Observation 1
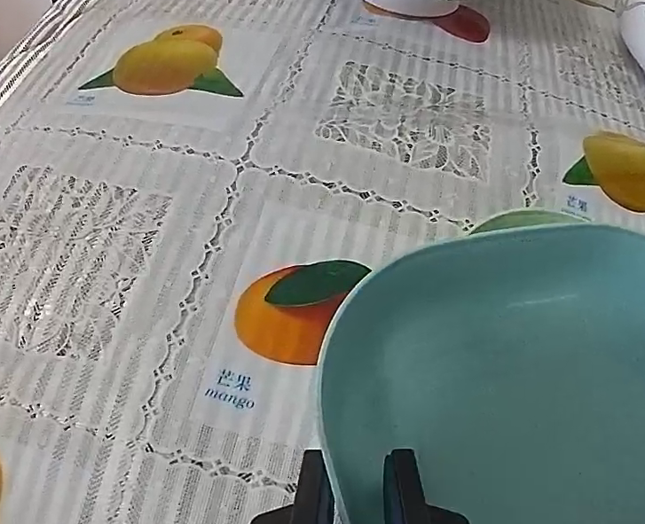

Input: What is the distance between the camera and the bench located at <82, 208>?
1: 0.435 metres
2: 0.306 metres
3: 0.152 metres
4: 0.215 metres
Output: 4
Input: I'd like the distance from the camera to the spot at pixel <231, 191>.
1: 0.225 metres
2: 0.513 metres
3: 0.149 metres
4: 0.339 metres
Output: 1
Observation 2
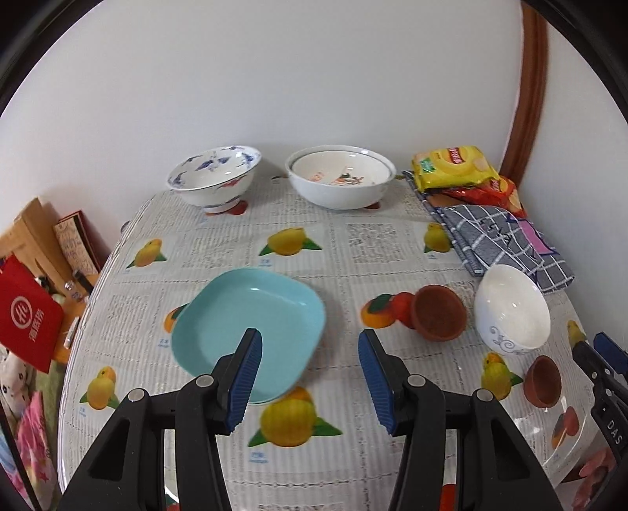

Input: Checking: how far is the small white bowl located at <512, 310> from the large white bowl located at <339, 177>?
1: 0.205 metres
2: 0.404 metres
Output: 2
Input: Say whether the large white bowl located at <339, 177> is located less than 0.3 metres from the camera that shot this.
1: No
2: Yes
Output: 1
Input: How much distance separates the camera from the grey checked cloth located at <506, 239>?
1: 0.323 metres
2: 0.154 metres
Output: 1
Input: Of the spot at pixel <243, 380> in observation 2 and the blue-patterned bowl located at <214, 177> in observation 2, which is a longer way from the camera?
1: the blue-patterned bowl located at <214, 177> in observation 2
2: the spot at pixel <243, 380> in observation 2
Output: 1
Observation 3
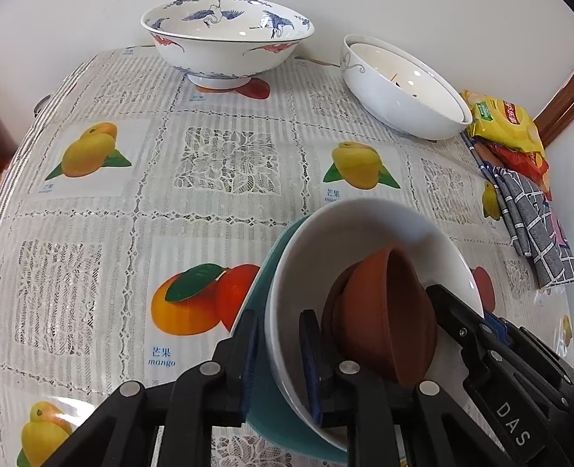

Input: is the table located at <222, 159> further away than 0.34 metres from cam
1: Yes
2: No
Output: 2
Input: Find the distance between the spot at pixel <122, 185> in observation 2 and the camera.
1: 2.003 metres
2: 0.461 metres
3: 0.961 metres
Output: 2
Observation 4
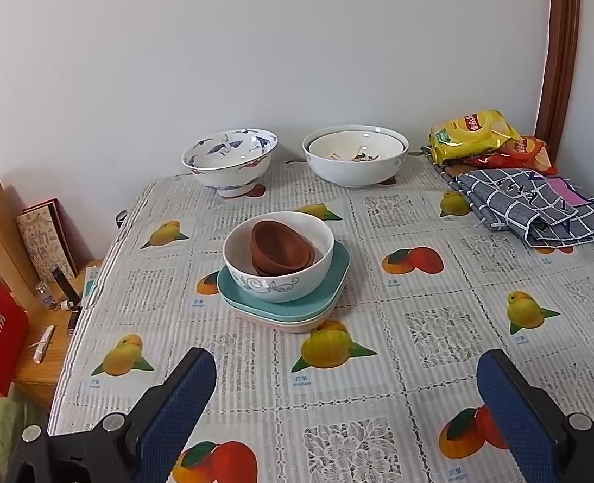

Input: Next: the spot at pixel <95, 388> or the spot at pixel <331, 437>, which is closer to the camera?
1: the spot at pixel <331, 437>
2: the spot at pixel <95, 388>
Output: 1
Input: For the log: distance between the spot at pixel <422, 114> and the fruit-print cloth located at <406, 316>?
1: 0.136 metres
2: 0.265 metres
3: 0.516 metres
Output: 3
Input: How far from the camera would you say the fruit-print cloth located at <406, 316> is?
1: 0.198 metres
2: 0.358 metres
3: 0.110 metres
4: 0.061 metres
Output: 2
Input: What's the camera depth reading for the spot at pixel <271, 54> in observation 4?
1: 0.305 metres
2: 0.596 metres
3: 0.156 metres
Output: 2
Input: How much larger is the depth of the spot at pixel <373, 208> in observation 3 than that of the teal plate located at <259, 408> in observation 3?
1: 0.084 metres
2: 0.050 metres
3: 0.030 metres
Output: 3
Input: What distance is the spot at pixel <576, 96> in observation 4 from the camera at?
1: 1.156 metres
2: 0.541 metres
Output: 2
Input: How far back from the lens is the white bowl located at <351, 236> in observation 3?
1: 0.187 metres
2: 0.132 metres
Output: 2
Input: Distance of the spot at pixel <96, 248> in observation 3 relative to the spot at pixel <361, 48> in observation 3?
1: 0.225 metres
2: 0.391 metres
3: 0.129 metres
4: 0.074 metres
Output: 2
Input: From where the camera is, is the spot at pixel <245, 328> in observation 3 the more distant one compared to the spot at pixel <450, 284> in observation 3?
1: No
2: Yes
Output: 1
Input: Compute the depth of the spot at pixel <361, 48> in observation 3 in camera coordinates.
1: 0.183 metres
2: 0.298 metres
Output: 2
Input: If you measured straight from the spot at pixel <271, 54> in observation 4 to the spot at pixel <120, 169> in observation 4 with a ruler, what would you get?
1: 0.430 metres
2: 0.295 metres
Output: 1
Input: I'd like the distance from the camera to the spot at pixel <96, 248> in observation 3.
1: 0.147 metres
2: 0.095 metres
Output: 1
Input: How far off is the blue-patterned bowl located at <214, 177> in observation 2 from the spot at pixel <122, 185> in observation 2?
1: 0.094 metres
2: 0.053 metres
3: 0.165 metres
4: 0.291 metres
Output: 4
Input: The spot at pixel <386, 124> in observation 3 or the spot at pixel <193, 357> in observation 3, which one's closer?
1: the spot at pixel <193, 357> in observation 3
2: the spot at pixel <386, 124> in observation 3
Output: 1
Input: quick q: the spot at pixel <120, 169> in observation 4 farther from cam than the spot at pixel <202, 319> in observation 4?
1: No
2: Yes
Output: 2
